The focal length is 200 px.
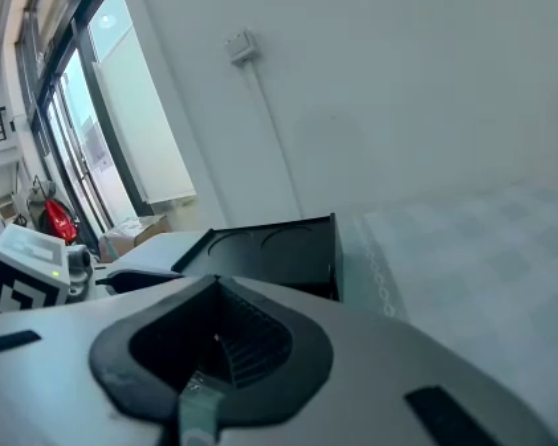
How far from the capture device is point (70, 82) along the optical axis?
90.5 centimetres

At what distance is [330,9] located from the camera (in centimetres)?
34.6

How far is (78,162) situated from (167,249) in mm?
1926

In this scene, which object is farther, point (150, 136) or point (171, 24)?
point (150, 136)

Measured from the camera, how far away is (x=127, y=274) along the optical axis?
186 millimetres

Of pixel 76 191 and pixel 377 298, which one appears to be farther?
pixel 76 191

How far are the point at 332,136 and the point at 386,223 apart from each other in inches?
10.76

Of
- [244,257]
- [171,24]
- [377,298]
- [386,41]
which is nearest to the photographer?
[377,298]

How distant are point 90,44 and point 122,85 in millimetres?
630

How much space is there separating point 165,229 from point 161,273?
970mm

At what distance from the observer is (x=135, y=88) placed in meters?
0.857

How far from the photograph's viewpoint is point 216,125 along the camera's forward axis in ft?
1.890

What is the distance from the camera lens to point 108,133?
1.036m

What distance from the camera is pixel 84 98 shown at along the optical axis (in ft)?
3.148

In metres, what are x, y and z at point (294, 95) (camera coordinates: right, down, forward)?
(0.059, -0.340, 0.488)

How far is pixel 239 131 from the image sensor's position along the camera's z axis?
573 millimetres

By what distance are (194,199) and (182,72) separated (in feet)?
3.071

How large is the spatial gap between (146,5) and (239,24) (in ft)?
1.417

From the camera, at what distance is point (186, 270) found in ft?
0.983

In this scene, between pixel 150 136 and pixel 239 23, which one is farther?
pixel 150 136

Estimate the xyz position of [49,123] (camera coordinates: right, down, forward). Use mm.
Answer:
(-2826, -1150, 1239)

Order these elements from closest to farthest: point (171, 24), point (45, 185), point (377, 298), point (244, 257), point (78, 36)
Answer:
point (377, 298) → point (244, 257) → point (171, 24) → point (78, 36) → point (45, 185)

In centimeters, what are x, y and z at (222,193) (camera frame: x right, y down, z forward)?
(-20.6, -10.5, 70.8)
